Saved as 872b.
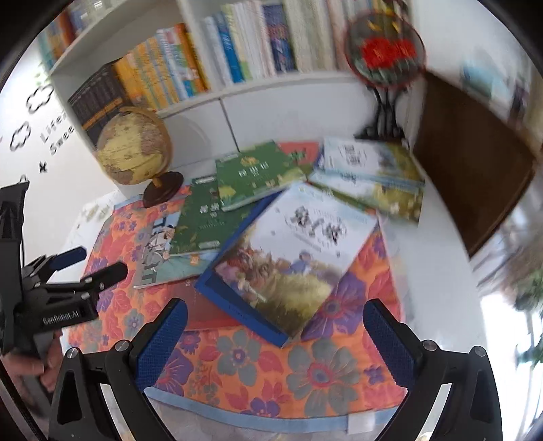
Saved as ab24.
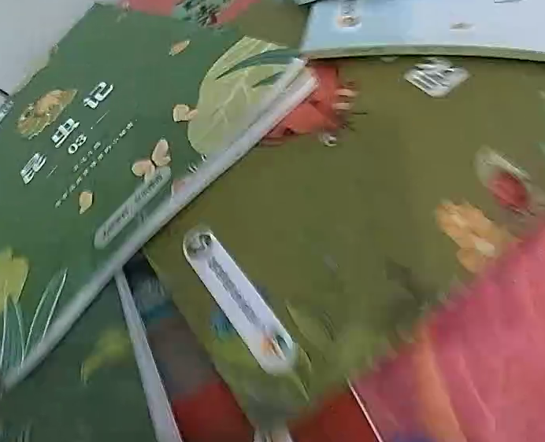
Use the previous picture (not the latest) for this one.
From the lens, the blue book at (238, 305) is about 28.6 cm away.
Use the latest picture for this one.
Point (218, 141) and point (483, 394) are 11.4 cm apart.
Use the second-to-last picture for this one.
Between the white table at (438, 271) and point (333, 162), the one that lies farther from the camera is point (333, 162).
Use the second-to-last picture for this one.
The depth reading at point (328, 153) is 43.7 cm.
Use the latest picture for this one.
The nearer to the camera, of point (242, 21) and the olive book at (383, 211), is the olive book at (383, 211).
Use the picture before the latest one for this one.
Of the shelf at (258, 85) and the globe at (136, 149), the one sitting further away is the shelf.
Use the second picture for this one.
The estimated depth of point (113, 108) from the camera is 21.2 cm.
